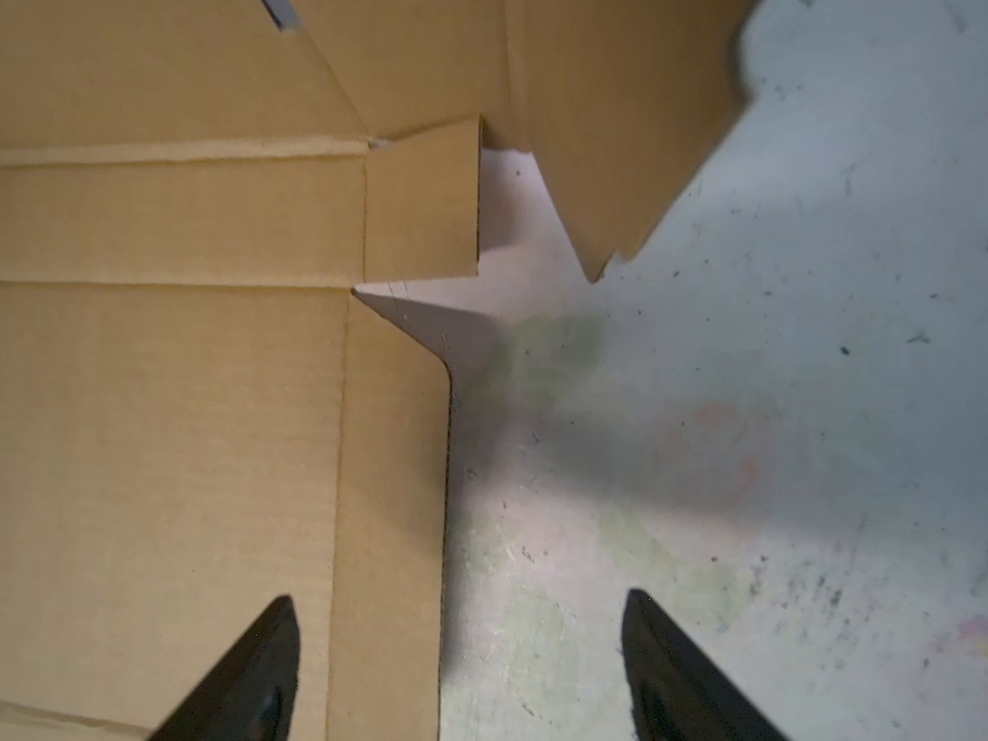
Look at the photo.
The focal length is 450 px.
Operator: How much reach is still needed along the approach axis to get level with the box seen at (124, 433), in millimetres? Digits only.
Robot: 84
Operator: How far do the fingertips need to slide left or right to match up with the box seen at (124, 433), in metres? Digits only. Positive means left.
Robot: +0.132
